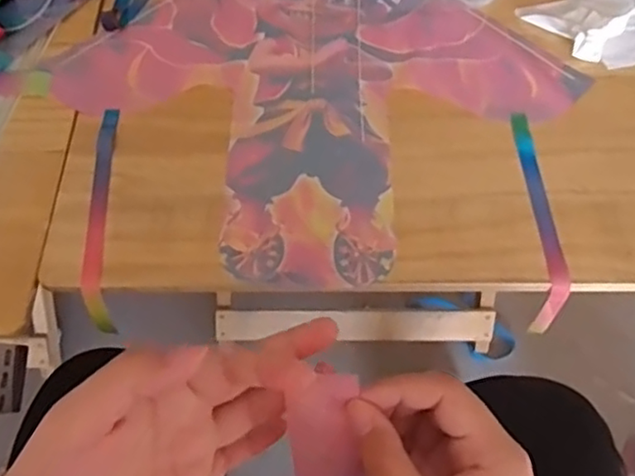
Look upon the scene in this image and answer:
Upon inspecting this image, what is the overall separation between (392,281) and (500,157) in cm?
21.3

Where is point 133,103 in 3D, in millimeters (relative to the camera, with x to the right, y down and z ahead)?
(-234, -170, 770)

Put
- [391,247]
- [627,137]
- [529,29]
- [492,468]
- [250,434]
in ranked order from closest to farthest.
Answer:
[492,468] → [250,434] → [391,247] → [627,137] → [529,29]

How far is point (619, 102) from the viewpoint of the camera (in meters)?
0.79

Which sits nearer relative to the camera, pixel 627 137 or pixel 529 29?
pixel 627 137

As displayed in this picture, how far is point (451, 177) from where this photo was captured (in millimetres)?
733

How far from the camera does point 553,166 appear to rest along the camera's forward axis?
739 mm

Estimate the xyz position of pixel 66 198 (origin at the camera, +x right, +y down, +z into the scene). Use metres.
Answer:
(-0.291, -0.046, 0.706)

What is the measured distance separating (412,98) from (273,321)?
46.8cm

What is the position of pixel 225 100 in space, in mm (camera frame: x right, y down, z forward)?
(-118, -176, 780)

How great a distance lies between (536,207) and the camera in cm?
71.4

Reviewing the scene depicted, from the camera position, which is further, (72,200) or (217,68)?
(217,68)

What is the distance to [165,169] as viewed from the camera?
0.73 metres

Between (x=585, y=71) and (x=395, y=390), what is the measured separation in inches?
25.94

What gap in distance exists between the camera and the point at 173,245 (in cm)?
68.8

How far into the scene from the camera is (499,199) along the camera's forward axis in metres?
0.72

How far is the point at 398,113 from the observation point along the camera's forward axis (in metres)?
0.78

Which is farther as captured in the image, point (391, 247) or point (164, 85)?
point (164, 85)

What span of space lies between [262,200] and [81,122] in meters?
0.26

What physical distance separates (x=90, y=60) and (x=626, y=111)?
696 mm

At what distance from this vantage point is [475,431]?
0.30 metres

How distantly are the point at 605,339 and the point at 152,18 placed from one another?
3.024ft

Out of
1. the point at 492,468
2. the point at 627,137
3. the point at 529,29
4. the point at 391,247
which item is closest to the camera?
the point at 492,468
